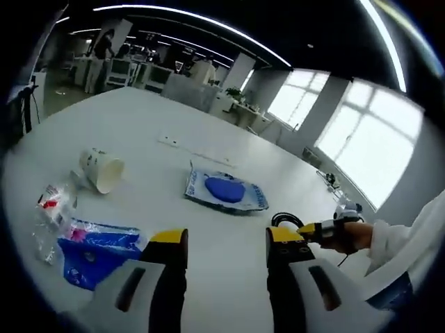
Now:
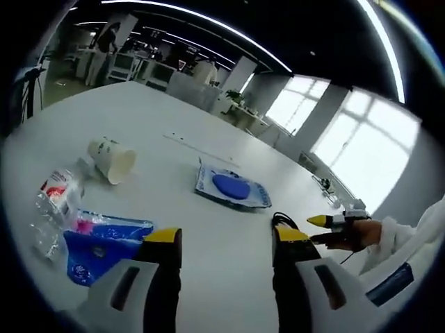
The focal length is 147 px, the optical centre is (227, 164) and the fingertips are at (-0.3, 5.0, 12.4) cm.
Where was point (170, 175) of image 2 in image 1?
[161, 181]
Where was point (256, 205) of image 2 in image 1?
[251, 208]
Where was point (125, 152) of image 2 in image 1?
[111, 162]
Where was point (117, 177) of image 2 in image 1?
[106, 186]
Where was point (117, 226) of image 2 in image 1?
[107, 234]
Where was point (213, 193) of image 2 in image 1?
[204, 198]
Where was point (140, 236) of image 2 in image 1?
[127, 243]
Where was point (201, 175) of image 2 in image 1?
[192, 179]
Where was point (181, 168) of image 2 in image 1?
[173, 172]
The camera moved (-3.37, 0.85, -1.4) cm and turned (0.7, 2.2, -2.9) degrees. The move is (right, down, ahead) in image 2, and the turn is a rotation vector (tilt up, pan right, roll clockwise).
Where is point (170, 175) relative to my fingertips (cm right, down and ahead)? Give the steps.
Same point in image 1: (161, 181)
Lens distortion: too large to triangulate
Estimated depth ≈ 30.5 cm
Right of the camera ≈ -12.5 cm
Down from the camera ≈ 2.4 cm
Offset = (right, down, depth) − fingertips = (-12.5, 2.4, 30.5) − (-0.3, 5.0, 12.4) = (-12.2, -2.6, 18.1) cm
Between the fingers? no
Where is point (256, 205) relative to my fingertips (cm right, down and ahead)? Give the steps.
Same point in image 1: (251, 208)
Lens distortion: small
Without the rotation = (251, 208) rotated by (-0.7, -2.2, 2.9) degrees = (243, 211)
Shift in x = 243 − 256 = -13 px
Pixels from centre = 243 − 227 = 16 px
Depth = (focal length × move right − pixels from centre × move ahead) ÷ shift = (147 × (-3.37) − 16 × (-1.4)) ÷ (-13) = (-495.39 − (-22.4)) ÷ (-13) = -472.99 ÷ (-13) = 36.4 cm
Right of the camera ≈ 7.6 cm
Down from the camera ≈ 10.6 cm
Offset = (right, down, depth) − fingertips = (7.6, 10.6, 36.4) − (-0.3, 5.0, 12.4) = (7.9, 5.6, 24.0) cm
Between the fingers? no
